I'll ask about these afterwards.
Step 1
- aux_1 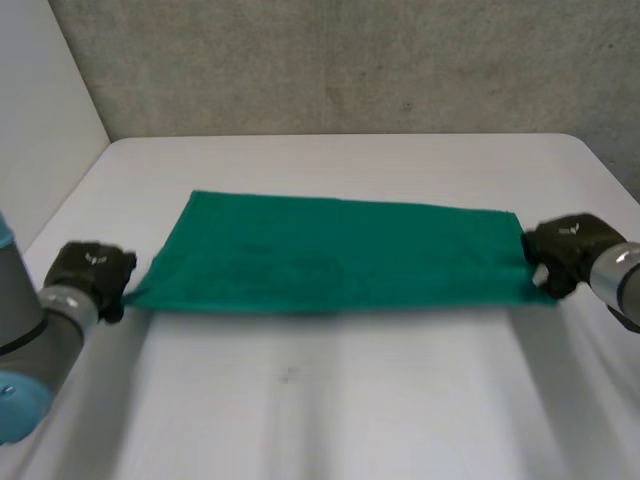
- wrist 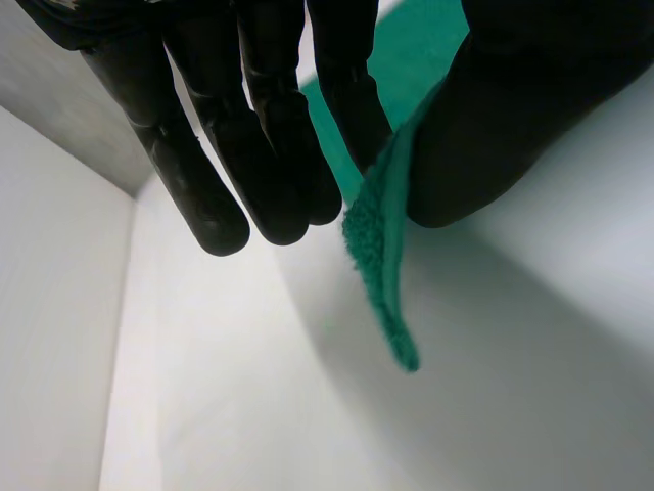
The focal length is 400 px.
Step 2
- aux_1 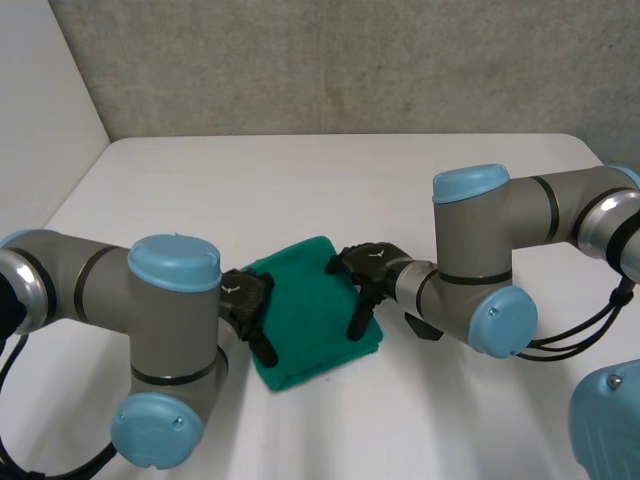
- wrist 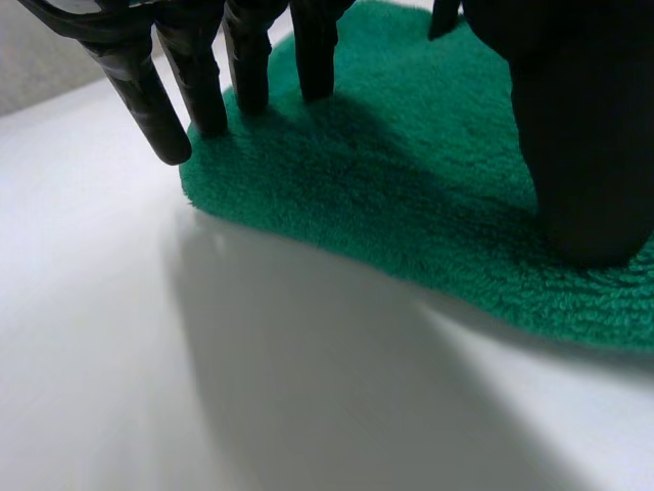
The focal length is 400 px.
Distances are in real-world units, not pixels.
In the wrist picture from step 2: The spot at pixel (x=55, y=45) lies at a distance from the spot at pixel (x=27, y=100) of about 0.089 m.
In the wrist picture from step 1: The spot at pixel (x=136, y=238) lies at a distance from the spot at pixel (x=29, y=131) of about 0.215 m.
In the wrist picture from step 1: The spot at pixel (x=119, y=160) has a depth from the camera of 0.657 m.
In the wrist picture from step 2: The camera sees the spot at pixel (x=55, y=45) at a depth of 0.551 m.
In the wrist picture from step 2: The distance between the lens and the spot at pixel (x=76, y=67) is 0.572 m.
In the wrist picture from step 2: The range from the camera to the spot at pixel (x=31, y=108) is 0.544 m.
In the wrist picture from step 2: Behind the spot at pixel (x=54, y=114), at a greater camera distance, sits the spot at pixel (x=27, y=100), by 0.080 m.
